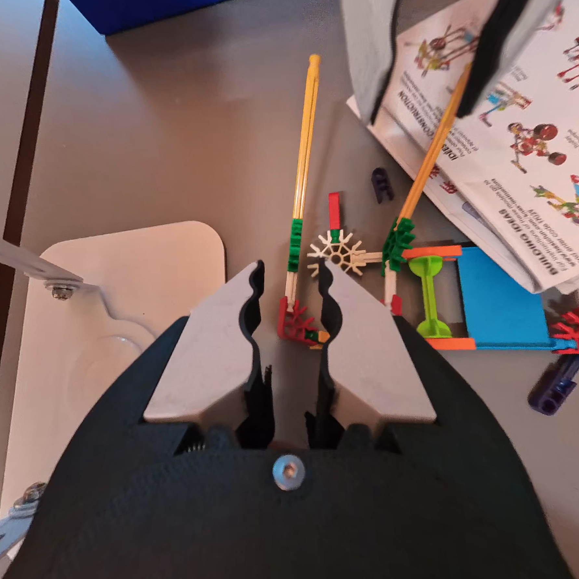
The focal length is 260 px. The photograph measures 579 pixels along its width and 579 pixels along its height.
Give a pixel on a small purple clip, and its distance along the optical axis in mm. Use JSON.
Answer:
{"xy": [381, 183], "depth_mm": 184}

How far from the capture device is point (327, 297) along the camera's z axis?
10.3 centimetres

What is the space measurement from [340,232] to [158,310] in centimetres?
14.1

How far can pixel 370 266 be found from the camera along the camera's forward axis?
0.175m

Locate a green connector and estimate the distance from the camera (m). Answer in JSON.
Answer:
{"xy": [296, 247], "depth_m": 0.157}

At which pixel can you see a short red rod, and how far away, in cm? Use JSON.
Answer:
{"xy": [333, 210], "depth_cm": 17.5}

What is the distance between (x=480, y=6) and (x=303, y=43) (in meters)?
0.125

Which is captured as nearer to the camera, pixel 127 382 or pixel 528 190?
pixel 127 382

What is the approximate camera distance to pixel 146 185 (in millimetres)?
220

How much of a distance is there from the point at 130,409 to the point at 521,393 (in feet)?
0.621

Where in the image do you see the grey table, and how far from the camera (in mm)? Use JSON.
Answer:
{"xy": [148, 146], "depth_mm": 227}

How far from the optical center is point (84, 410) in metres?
0.178

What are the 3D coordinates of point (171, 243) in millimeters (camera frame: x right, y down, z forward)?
(-90, -36, 202)

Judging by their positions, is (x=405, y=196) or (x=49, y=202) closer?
(x=405, y=196)

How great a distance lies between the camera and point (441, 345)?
144 millimetres

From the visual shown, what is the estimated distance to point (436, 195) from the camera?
165mm

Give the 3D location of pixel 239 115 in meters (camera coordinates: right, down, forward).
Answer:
(-0.041, -0.143, 0.217)

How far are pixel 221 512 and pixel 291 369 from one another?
0.128 metres

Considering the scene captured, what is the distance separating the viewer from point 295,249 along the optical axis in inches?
6.16

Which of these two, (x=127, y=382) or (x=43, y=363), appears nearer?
(x=127, y=382)

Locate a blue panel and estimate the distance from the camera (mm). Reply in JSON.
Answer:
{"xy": [500, 302], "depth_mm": 149}

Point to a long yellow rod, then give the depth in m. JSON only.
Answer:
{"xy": [305, 139], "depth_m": 0.160}

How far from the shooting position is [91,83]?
25.4 cm
